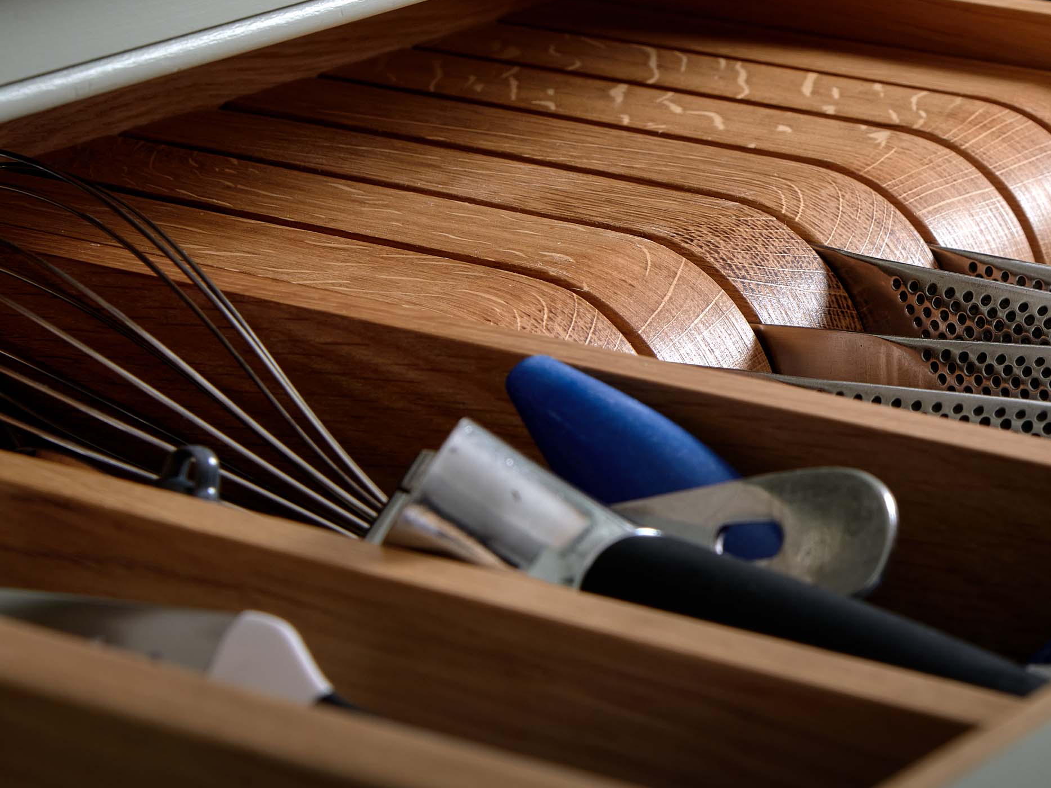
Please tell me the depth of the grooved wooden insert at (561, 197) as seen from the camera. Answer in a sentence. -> It's roughly 73.2 centimeters from the lens.
